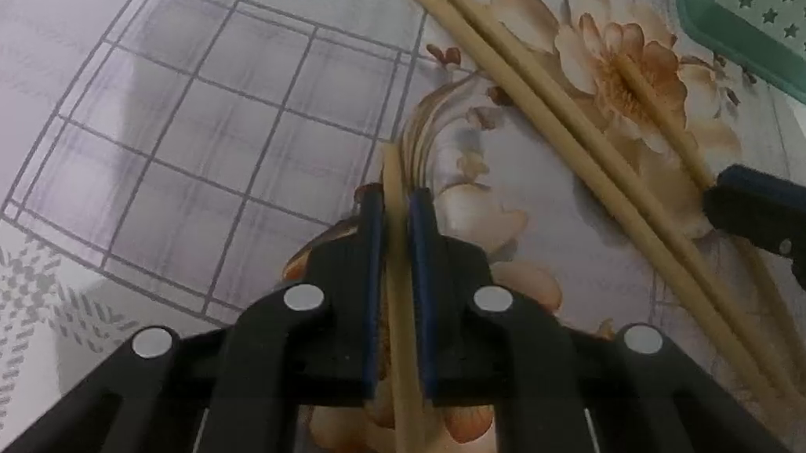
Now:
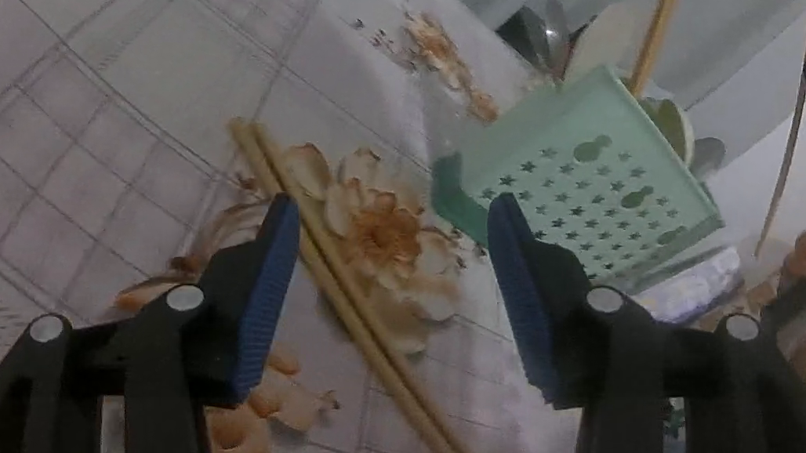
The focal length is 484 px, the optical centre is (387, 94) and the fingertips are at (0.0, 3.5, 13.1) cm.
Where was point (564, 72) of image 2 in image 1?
out of view
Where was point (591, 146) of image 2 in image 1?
out of view
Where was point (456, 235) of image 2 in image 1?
[720, 63]
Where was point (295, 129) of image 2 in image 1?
out of view
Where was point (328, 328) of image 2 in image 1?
[595, 228]
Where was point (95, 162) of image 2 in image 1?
[227, 94]
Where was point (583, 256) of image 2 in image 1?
out of view
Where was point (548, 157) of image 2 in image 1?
out of view
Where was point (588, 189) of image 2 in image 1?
out of view
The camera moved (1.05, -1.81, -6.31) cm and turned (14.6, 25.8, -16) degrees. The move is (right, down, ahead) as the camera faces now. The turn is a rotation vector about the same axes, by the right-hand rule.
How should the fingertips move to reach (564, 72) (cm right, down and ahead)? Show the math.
In image 1: out of view, so can't triangulate
Depth ≈ 28.8 cm
Right of the camera ≈ 11.1 cm
Down from the camera ≈ -1.4 cm
Offset = (right, down, depth) - fingertips = (11.1, -1.4, 28.8) - (0.0, 3.5, 13.1) = (11.1, -4.9, 15.7) cm
Between the fingers? no
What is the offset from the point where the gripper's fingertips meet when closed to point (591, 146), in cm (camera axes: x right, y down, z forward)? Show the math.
In image 1: out of view, so can't triangulate
Depth ≈ 27.2 cm
Right of the camera ≈ 12.3 cm
Down from the camera ≈ 3.2 cm
Offset = (right, down, depth) - fingertips = (12.3, 3.2, 27.2) - (0.0, 3.5, 13.1) = (12.3, -0.3, 14.1) cm
Between the fingers? no
